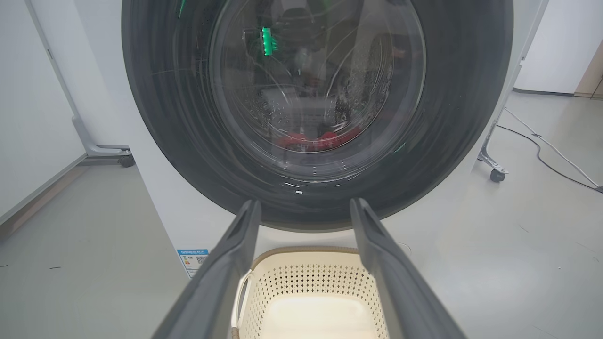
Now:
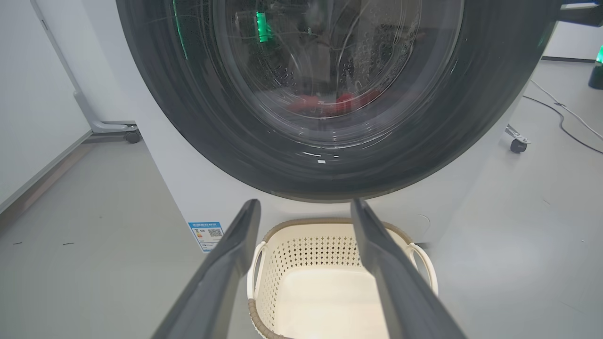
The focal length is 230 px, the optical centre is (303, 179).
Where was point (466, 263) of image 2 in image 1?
[449, 291]
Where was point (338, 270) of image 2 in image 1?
[325, 297]
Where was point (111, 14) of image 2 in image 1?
[118, 61]
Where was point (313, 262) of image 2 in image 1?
[298, 289]
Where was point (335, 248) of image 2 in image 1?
[320, 276]
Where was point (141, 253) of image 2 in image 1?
[127, 279]
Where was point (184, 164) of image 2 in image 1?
[176, 192]
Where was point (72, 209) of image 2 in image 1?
[61, 233]
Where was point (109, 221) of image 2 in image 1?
[97, 245]
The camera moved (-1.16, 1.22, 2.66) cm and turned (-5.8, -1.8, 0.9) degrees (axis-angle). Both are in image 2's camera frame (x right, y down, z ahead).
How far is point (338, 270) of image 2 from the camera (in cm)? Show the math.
Match in image 1: (325, 297)
Lens distortion: small
Corrected for the turn = (325, 297) rotated by (5.8, 1.8, -0.9) degrees = (333, 269)
Disparity in x = 333 - 338 = -5 px, too small to triangulate
Depth by eye ≈ 50.7 cm
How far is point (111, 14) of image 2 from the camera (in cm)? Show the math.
Match in image 1: (118, 61)
Lens distortion: too large to triangulate
Depth by eye ≈ 23.7 cm
